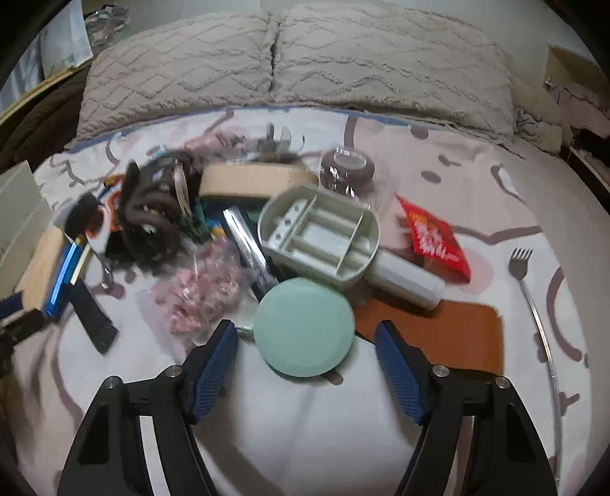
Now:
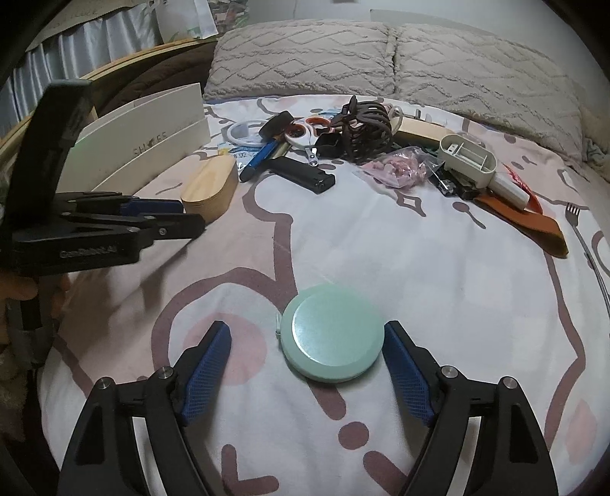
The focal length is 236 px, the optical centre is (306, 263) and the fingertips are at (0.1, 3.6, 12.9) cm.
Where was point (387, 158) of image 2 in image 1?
[180, 269]
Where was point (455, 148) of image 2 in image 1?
[295, 218]
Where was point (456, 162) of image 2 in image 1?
[286, 261]
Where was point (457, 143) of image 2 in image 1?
[306, 199]
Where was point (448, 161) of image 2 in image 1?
[275, 258]
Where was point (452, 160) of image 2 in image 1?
[279, 258]
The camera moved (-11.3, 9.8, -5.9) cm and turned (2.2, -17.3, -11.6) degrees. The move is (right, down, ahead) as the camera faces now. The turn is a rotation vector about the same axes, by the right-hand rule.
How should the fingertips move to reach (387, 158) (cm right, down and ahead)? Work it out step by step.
Same point in image 1: (180, 269)
Lens distortion: too large to triangulate
Estimated depth ~ 19.4 cm
Right of the camera ~ 7.5 cm
Down from the camera ~ -9.7 cm
From the fingertips = (right, down, depth) - fingertips = (7.5, -9.7, 19.4) - (0.1, 3.6, 12.9) = (7.4, -13.3, 6.5) cm
Would closing now pinch that exact spot? no
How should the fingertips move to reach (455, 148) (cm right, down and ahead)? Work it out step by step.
Same point in image 1: (295, 218)
Lens distortion: too large to triangulate
Estimated depth ~ 18.2 cm
Right of the camera ~ 14.9 cm
Down from the camera ~ -11.4 cm
From the fingertips = (right, down, depth) - fingertips = (14.9, -11.4, 18.2) - (0.1, 3.6, 12.9) = (14.8, -15.0, 5.3) cm
Would closing now pinch that exact spot? no
